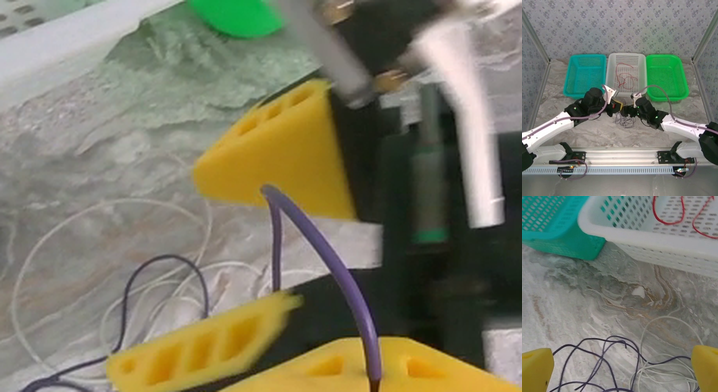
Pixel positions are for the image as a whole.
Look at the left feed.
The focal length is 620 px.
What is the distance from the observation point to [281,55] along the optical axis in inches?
16.01

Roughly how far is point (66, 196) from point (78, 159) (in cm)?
2.1

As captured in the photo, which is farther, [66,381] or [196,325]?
[66,381]

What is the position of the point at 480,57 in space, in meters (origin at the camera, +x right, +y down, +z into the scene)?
(0.177, -0.112, 0.470)

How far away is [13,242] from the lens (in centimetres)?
30.9

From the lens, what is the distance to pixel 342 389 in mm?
75

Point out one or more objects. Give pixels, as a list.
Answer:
- dark cable [357,308]

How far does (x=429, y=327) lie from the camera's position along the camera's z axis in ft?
0.420

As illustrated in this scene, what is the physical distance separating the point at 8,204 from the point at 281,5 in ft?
0.766

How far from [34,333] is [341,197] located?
15.6cm

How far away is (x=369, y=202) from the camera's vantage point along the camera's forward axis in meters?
0.230

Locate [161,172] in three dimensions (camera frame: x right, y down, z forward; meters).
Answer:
(-0.052, -0.013, 0.346)

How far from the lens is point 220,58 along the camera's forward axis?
1.280 ft

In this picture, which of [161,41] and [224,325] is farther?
[161,41]

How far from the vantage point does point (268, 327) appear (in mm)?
137

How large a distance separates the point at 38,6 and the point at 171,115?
3.70 inches

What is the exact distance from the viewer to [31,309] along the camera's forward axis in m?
0.299

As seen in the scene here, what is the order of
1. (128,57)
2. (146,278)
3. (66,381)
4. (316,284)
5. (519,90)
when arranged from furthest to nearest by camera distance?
1. (519,90)
2. (128,57)
3. (146,278)
4. (66,381)
5. (316,284)
